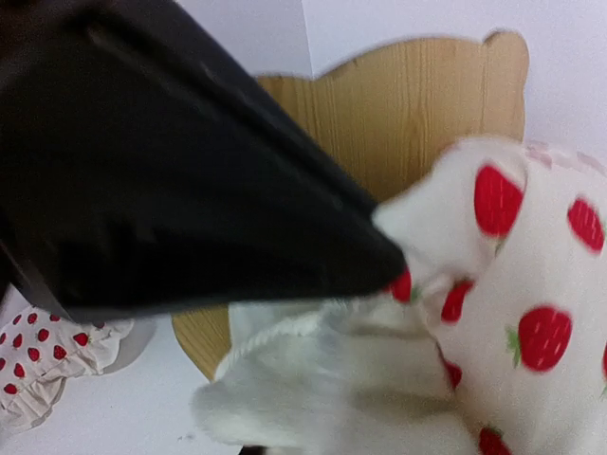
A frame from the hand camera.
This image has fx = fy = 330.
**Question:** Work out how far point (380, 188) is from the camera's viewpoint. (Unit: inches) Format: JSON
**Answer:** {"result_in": 8.3}

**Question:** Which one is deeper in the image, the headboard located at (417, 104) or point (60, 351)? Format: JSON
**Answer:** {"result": "point (60, 351)"}

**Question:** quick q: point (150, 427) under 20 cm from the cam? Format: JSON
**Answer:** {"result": false}

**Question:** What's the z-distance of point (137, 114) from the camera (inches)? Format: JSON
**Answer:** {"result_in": 1.4}

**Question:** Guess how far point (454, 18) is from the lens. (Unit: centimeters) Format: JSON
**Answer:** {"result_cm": 29.9}

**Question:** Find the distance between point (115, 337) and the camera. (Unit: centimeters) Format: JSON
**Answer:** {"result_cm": 30.7}

